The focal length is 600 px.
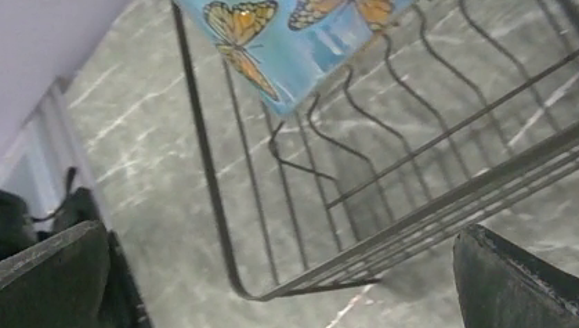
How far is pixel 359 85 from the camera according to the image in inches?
18.93

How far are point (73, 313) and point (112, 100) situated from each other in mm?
616

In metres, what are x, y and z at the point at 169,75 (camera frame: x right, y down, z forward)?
(-0.130, -0.096, 0.654)

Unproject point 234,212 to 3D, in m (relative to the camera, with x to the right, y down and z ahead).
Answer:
(-0.049, 0.043, 0.535)

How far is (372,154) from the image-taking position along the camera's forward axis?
45.6cm

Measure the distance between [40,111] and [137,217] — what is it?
0.289 metres

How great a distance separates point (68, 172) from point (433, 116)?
45.2 cm

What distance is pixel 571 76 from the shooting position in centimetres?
37.4

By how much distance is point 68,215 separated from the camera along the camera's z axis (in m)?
0.678

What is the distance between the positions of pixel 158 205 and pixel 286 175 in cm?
16.7

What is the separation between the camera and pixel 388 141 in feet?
1.474

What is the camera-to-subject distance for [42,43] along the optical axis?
0.766 metres

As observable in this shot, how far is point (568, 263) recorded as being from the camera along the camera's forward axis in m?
0.347

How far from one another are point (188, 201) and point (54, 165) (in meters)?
0.263

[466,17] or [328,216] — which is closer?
[466,17]

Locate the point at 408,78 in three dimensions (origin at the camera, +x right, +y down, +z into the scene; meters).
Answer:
(0.090, -0.065, 0.454)

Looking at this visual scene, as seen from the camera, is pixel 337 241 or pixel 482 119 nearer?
pixel 482 119

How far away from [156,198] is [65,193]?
15.9 centimetres

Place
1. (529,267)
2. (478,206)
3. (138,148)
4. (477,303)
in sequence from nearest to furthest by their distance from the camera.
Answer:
1. (529,267)
2. (477,303)
3. (478,206)
4. (138,148)

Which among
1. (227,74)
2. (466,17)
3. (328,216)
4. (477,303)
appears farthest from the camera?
(227,74)

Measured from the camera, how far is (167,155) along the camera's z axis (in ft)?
2.029

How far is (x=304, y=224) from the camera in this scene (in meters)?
0.480

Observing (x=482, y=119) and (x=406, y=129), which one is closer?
(x=482, y=119)
